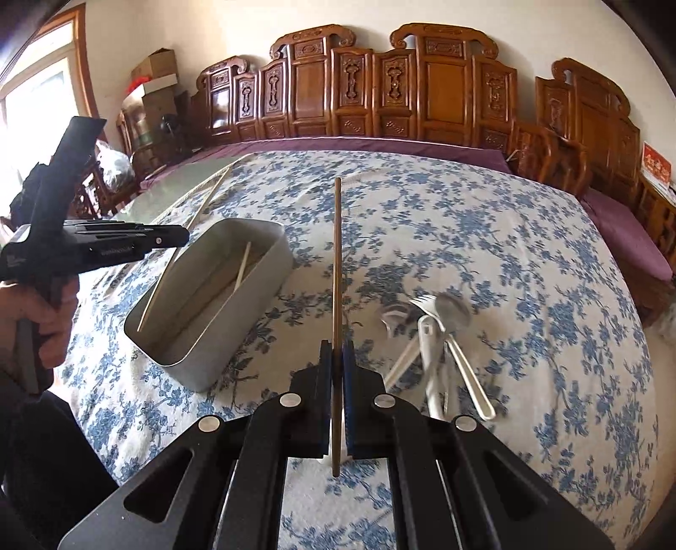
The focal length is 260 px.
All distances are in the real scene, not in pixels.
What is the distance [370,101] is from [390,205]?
99.3 centimetres

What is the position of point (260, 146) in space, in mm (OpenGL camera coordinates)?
(-416, 757, -1230)

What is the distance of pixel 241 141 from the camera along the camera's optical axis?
143.0 cm

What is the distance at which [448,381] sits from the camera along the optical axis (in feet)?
0.65

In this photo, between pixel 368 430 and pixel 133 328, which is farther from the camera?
pixel 133 328

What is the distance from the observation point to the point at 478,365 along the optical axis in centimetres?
20.5

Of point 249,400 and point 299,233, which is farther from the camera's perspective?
point 299,233

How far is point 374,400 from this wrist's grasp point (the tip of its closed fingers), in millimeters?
51

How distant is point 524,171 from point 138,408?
113.6 cm

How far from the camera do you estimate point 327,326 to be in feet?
0.84

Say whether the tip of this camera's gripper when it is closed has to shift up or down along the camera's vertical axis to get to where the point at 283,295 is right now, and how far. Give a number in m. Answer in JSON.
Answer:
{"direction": "up", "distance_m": 0.025}

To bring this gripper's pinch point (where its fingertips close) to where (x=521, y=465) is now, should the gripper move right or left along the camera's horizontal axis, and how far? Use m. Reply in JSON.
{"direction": "right", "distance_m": 0.049}

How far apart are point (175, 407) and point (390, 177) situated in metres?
0.52

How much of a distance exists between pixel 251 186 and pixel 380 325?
44.7 centimetres

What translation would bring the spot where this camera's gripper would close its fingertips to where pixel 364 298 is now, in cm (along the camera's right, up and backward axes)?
(2.9, 2.3, -14.6)

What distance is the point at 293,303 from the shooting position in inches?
11.11

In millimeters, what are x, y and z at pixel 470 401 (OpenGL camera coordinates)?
(113, -98, -184)

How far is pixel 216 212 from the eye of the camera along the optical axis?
18.22 inches

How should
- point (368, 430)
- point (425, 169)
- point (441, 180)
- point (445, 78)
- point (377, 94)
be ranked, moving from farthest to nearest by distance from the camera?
point (377, 94) → point (445, 78) → point (425, 169) → point (441, 180) → point (368, 430)

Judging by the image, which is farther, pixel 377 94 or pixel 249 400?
pixel 377 94

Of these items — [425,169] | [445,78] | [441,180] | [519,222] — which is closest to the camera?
[519,222]

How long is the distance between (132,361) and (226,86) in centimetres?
179.8

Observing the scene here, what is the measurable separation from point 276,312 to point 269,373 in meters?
0.07

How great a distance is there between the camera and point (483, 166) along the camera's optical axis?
778 mm

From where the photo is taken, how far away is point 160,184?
28.83 inches

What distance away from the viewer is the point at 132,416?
0.19 metres

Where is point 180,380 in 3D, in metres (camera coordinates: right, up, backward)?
(-0.137, -0.084, -0.189)
